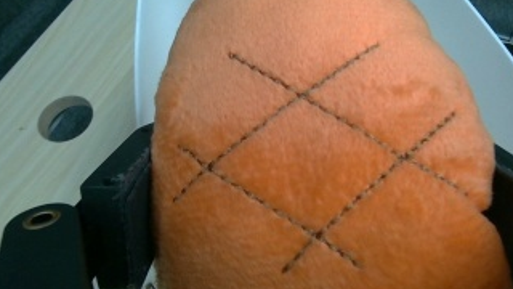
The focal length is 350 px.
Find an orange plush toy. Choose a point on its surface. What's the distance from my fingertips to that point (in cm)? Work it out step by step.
Where the fingertips would meet: at (300, 142), depth ≈ 11.4 cm
Orange plush toy: at (324, 158), depth ≈ 6.1 cm
Ahead = object depth − fingertip depth = 6.1 − 11.4 = -5.3 cm
Right of the fingertips ≈ 0.0 cm
Down from the fingertips ≈ -0.1 cm
Straight-line distance = √(ahead² + right² + down²) = √((-5.3)² + 0.0² + (-0.1)²) = 5.3 cm
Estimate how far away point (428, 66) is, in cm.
6.4
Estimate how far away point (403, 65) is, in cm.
6.3
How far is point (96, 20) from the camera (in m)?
0.38
